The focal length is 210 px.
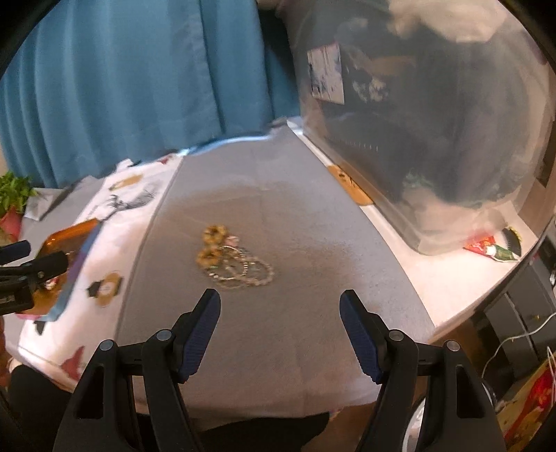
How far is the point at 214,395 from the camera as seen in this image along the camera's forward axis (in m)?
0.14

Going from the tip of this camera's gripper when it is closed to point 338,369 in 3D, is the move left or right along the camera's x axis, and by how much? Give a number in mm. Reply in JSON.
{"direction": "right", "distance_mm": 50}

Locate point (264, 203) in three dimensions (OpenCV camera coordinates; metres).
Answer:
(-0.023, -0.051, 0.341)

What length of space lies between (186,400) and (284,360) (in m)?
0.10

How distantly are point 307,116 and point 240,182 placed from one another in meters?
0.30

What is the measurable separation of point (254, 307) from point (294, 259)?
0.249ft

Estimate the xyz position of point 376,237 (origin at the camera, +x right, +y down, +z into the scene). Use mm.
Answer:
(125, 3, 255)

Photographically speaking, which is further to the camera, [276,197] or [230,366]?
[276,197]

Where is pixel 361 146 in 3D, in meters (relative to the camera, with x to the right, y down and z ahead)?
(0.132, -0.142, 0.304)

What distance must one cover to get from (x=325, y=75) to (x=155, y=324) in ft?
1.52

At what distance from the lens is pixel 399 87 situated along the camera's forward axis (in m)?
0.17

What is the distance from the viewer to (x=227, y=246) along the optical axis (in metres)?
0.27

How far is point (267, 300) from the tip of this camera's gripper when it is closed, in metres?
0.09

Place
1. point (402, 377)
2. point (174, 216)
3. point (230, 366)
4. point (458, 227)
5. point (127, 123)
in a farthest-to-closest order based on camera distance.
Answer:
point (127, 123) > point (174, 216) > point (458, 227) > point (230, 366) > point (402, 377)

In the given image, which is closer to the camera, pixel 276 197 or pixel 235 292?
pixel 235 292

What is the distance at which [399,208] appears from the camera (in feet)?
0.86

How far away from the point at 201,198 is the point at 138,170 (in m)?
0.38

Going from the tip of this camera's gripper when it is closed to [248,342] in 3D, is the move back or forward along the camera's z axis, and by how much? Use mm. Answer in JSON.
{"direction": "forward", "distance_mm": 50}

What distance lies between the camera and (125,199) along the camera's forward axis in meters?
0.42

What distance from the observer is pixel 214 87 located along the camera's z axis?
48.4cm

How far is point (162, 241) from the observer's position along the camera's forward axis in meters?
0.29

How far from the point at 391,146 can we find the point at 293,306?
22.7 centimetres

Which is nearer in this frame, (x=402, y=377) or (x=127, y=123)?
(x=402, y=377)

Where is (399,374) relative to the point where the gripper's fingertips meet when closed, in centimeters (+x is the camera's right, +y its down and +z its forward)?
(3.9, 0.9, -7.9)

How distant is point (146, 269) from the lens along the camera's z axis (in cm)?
25.3

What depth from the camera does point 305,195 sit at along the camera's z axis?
340 millimetres

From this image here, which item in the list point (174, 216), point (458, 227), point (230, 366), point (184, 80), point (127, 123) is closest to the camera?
point (230, 366)
